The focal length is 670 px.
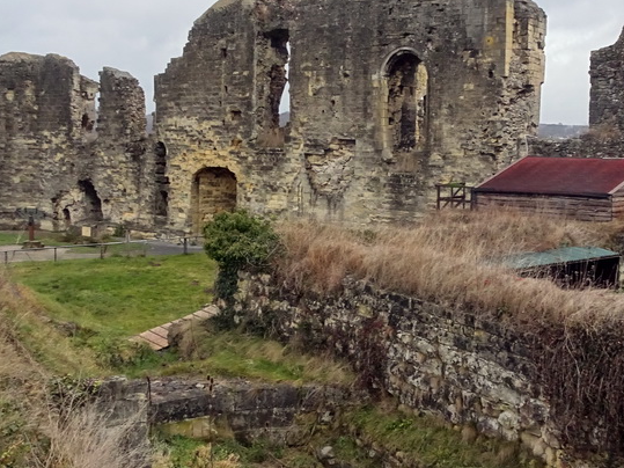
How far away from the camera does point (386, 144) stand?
60.0 feet

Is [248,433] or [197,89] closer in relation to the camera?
[248,433]

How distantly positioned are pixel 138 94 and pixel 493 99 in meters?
12.6

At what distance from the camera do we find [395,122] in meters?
18.6

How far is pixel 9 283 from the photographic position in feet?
41.5

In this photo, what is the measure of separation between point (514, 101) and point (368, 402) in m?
10.3

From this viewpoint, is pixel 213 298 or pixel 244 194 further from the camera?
pixel 244 194

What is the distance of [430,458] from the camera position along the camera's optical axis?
7.46 meters

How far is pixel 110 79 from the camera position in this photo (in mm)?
22962

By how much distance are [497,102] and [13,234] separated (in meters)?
17.9

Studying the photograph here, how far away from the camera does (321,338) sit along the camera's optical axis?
9988mm

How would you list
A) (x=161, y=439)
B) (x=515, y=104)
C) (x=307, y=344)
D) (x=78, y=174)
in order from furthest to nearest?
1. (x=78, y=174)
2. (x=515, y=104)
3. (x=307, y=344)
4. (x=161, y=439)

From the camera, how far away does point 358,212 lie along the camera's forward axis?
62.3 feet

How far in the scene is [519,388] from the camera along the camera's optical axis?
6826 millimetres

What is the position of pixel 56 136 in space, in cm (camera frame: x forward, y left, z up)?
(2511, 929, 362)

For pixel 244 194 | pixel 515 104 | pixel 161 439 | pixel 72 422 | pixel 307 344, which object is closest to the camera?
pixel 72 422

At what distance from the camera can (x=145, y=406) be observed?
752 centimetres

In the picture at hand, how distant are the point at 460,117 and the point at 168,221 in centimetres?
1070

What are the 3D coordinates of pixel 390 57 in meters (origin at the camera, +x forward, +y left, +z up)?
(17.83, -2.15, 4.80)

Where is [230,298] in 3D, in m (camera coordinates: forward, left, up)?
(11.71, 1.37, -1.08)

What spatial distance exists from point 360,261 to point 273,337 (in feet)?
7.27

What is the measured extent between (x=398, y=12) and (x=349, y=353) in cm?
1118
